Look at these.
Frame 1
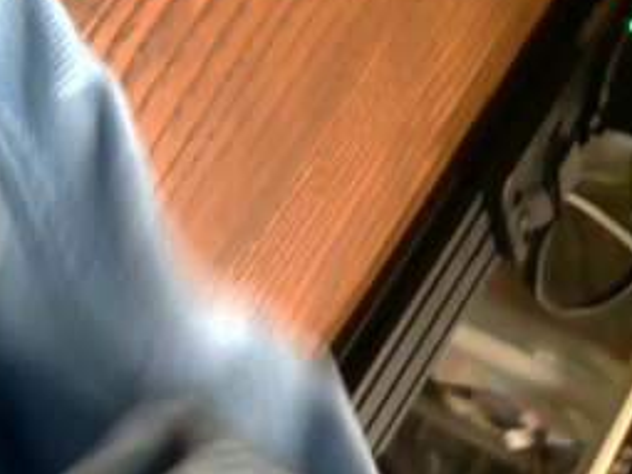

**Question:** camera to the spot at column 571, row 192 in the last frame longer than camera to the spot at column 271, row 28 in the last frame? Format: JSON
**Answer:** {"estimate": true}

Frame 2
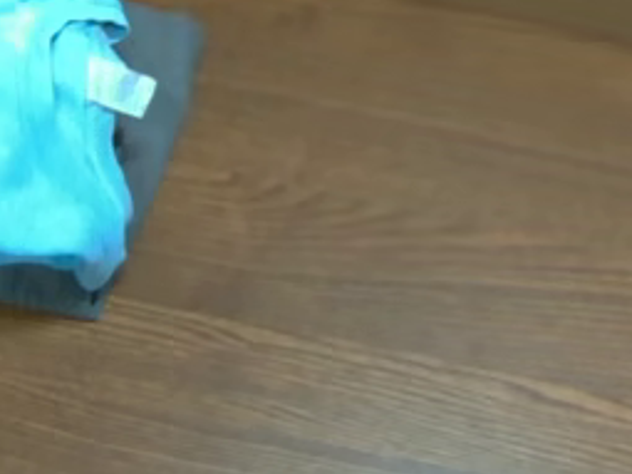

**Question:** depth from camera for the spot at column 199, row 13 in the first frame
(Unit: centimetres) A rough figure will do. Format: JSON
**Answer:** {"estimate_cm": 19}

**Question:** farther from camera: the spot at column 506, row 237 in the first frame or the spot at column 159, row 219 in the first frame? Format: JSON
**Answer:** {"estimate": "spot at column 506, row 237 in the first frame"}

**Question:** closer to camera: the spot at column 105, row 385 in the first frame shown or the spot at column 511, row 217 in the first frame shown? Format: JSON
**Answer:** {"estimate": "spot at column 105, row 385 in the first frame shown"}

